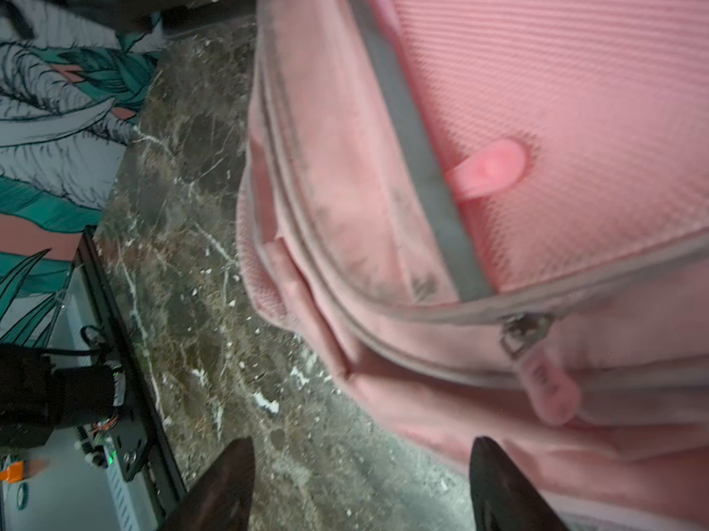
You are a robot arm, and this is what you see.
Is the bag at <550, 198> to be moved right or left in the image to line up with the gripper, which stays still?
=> left
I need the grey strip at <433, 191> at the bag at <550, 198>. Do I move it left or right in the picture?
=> right
